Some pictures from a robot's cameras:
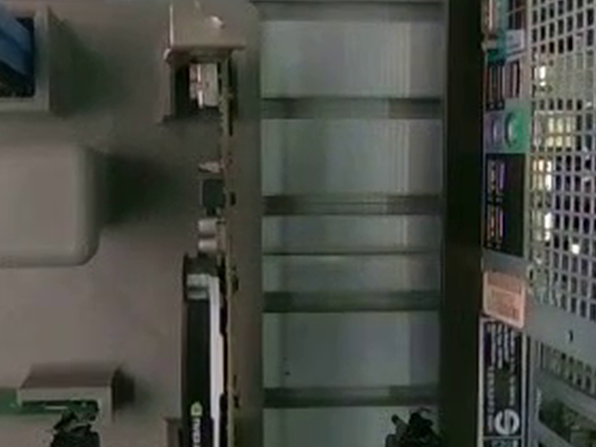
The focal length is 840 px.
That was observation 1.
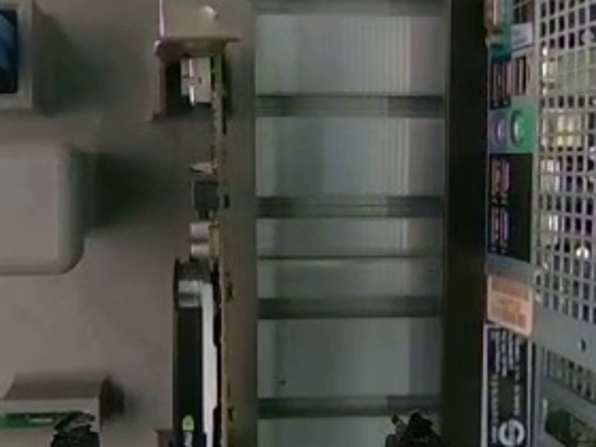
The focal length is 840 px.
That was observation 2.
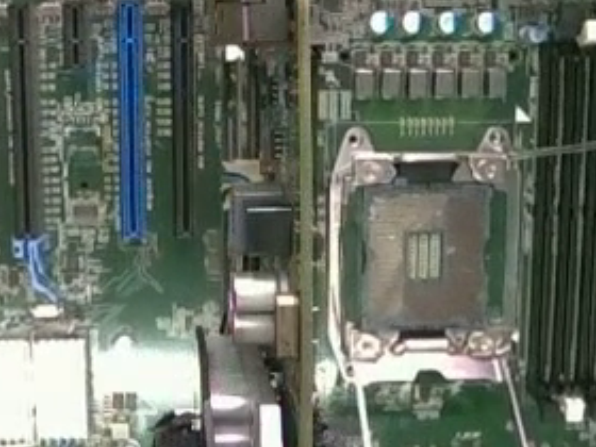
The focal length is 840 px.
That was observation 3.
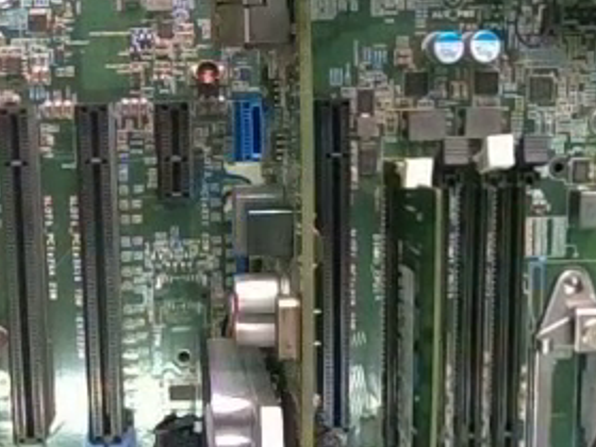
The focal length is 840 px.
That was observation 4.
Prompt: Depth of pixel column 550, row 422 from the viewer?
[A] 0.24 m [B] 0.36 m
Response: A

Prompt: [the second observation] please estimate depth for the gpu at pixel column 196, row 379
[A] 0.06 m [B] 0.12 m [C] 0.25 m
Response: C

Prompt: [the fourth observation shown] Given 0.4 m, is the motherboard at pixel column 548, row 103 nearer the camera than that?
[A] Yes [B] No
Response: A

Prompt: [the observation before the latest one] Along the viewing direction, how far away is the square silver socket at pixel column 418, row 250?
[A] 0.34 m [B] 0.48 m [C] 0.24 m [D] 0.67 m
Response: A

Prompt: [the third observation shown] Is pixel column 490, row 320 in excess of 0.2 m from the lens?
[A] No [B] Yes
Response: B

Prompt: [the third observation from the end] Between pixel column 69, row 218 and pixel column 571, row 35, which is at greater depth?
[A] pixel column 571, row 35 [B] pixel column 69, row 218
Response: A

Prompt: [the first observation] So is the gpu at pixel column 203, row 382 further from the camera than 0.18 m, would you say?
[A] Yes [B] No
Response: A

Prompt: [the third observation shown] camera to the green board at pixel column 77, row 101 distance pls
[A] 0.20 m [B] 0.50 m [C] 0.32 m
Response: C

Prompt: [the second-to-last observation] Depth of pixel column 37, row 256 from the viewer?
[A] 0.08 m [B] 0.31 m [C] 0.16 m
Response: B

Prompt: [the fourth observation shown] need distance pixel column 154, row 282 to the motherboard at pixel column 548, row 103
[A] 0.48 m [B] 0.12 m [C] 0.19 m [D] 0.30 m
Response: B

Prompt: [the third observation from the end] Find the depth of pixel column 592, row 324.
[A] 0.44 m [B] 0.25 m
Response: B

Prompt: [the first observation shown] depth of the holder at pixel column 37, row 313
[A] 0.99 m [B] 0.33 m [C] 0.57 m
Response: B

